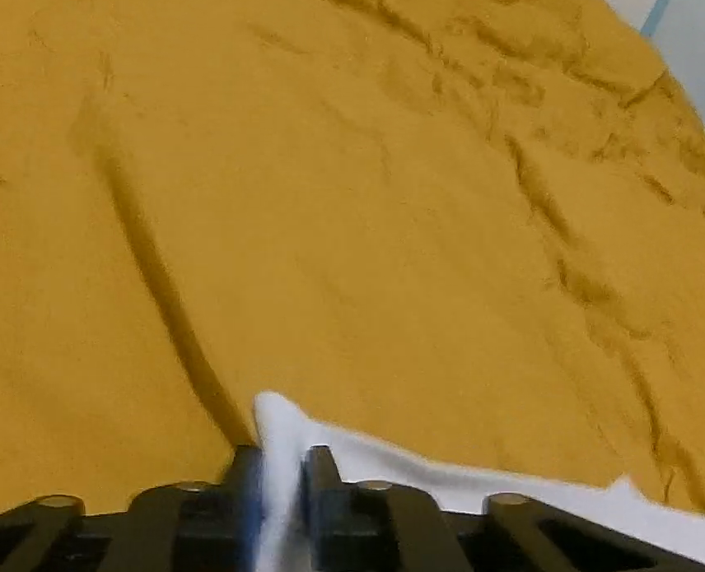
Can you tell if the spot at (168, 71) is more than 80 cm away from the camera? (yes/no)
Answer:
No
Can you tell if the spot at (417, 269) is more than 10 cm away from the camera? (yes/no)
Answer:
Yes
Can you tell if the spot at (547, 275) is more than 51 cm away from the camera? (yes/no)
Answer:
No
